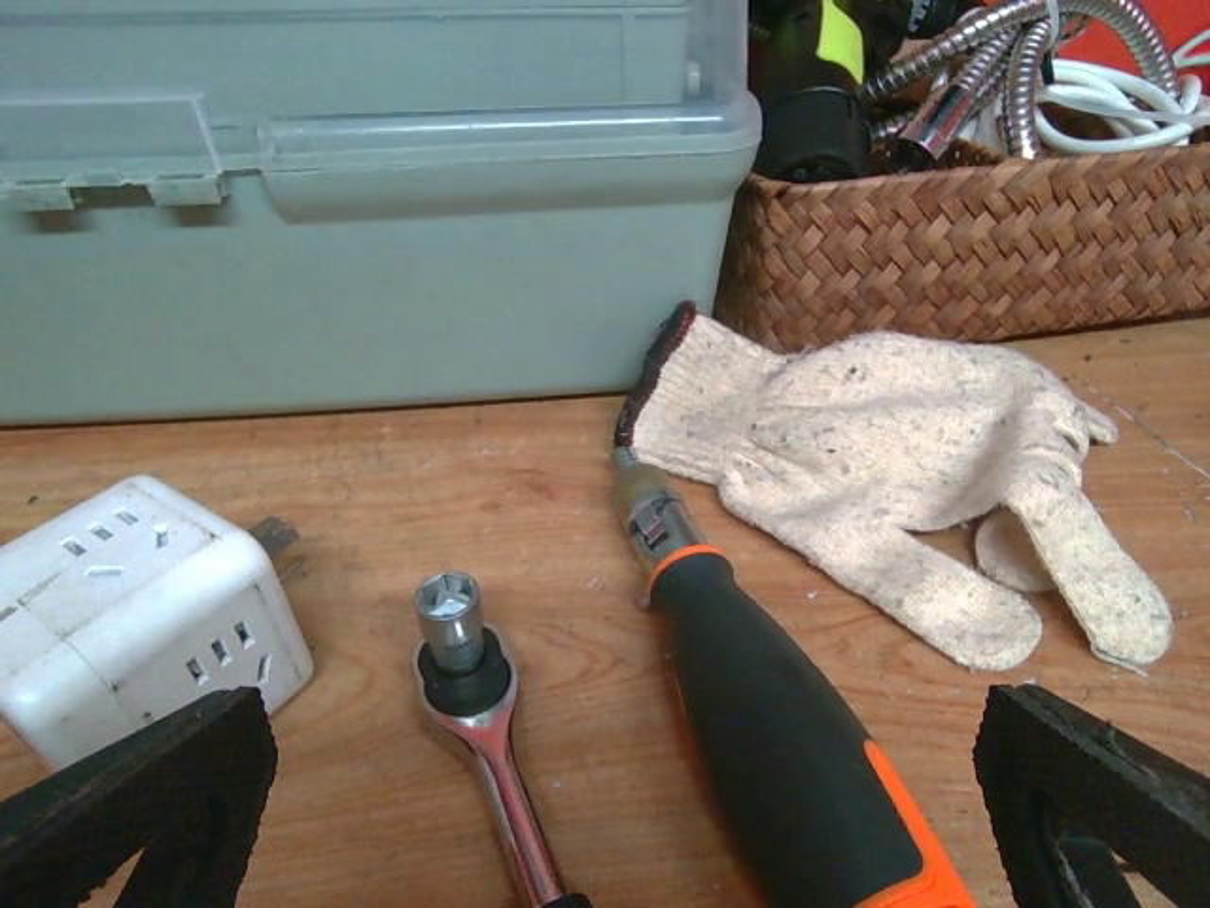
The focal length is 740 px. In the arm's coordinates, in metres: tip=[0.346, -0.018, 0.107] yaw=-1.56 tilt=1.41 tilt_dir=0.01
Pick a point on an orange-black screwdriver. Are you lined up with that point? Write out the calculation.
Orange-black screwdriver: pixel (776, 702)
Spot straight below the gripper: below the picture
Offset right in the picture ~ 0.032 m
Offset up in the picture ~ 0.046 m
Picture right, in the arm's axes = (cos(yaw), sin(yaw)) = (cos(-1.56), sin(-1.56)) = (0.011, -1.000)
Picture up, in the arm's axes = (-sin(yaw), cos(yaw)) = (1.000, 0.011)
Move = offset right * picture right + offset up * picture up = 0.032 * (0.011, -1.000) + 0.046 * (1.000, 0.011) = (0.046, -0.031) m
New position = tip + move = (0.346, -0.018) + (0.046, -0.031) = (0.392, -0.049) m
Distance to move = sqrt(0.046**2 + (-0.031)**2) = 0.055 m
Lined up (within 0.02 m)? 0.055 >= 0.02, so no
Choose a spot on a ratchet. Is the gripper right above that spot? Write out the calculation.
Ratchet: pixel (475, 702)
Spot straight below the gripper: below the picture
Offset right in the picture ~ -0.039 m
Offset up in the picture ~ 0.060 m
Picture right, in the arm's axes = (cos(yaw), sin(yaw)) = (cos(-1.56), sin(-1.56)) = (0.011, -1.000)
Picture up, in the arm's axes = (-sin(yaw), cos(yaw)) = (1.000, 0.011)
Move = offset right * picture right + offset up * picture up = -0.039 * (0.011, -1.000) + 0.060 * (1.000, 0.011) = (0.060, 0.040) m
New position = tip + move = (0.346, -0.018) + (0.060, 0.040) = (0.406, 0.022) m
Distance to move = sqrt(0.060**2 + 0.040**2) = 0.072 m
Lined up (within 0.02 m)? 0.072 >= 0.02, so no
